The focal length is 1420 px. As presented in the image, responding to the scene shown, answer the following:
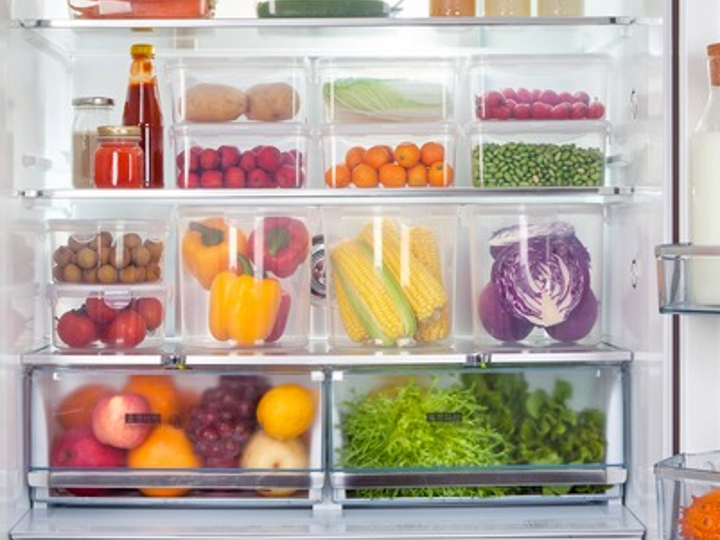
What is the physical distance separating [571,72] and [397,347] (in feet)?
2.15

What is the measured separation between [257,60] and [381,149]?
30 centimetres

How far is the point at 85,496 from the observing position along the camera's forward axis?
2767 mm

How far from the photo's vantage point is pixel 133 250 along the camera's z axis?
9.12 ft

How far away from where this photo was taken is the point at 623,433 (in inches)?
108

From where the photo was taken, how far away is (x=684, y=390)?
7.94 feet

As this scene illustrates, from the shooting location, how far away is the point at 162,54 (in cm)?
296

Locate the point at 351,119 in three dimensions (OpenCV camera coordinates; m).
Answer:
(-0.02, -0.30, 2.78)

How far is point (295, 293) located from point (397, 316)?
0.21m

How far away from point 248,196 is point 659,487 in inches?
36.3

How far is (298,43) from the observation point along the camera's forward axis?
9.80 ft

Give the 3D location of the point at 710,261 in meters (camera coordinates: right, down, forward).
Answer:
(0.55, -0.01, 2.24)

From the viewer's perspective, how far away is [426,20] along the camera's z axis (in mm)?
2655

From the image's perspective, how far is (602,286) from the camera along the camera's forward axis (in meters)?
2.94

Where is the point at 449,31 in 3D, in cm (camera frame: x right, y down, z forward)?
(19, -49, 294)

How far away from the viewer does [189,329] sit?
2.80m

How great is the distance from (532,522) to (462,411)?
0.82 ft

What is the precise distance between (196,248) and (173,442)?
1.26ft
